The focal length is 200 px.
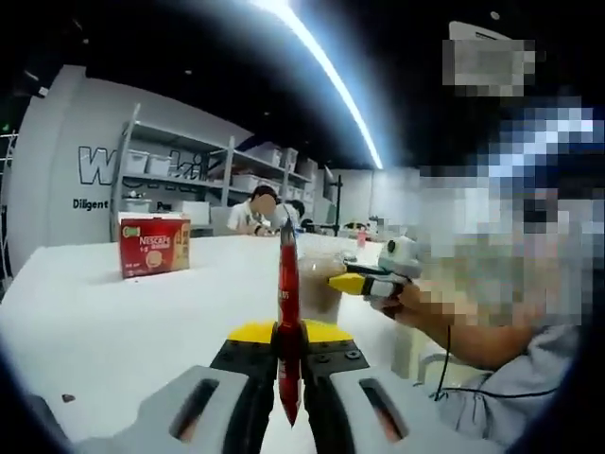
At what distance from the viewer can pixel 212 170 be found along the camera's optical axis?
2965 millimetres

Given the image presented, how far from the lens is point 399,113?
2431 millimetres

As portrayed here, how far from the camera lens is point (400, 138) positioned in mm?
3232

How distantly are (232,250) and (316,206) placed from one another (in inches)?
172.29

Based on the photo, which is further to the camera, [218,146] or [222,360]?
[218,146]

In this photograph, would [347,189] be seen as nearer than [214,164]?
No

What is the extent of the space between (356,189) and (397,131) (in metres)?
2.25

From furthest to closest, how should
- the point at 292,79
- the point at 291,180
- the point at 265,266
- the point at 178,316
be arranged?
the point at 291,180 → the point at 292,79 → the point at 265,266 → the point at 178,316

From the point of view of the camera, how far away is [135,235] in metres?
0.42

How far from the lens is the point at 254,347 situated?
75mm

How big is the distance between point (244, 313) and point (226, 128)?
3591mm

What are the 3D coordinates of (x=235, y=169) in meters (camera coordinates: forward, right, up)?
(3.503, -1.116, 1.111)

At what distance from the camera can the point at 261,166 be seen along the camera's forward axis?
139.75 inches

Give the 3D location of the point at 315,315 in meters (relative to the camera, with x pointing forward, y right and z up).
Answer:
(0.271, 0.028, -0.125)

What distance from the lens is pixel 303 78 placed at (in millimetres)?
2045

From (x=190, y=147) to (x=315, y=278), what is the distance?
9.459 ft

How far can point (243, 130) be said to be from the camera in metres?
3.50

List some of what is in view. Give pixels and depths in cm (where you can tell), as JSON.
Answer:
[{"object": "cup", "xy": [317, 284], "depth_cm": 26.8}, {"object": "coffee pouch", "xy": [286, 312], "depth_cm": 9.7}, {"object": "white tabletop", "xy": [123, 323]}]
